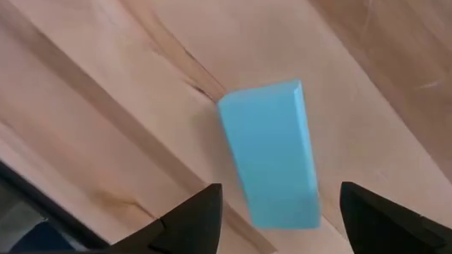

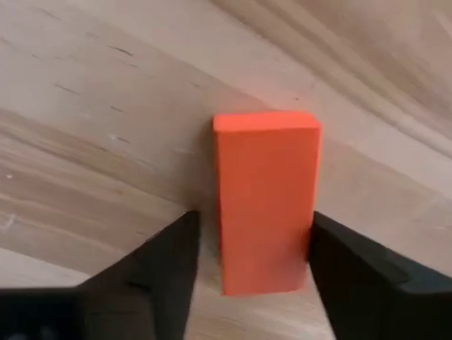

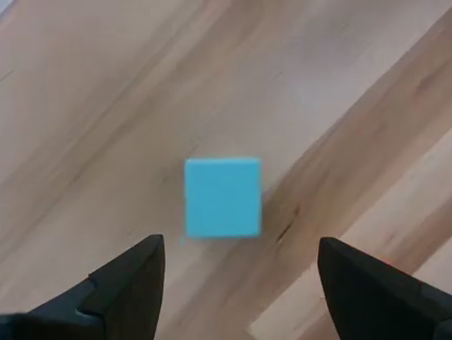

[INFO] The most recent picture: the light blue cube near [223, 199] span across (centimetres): 3.0
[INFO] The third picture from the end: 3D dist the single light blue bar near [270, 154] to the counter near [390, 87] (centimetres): 5.0
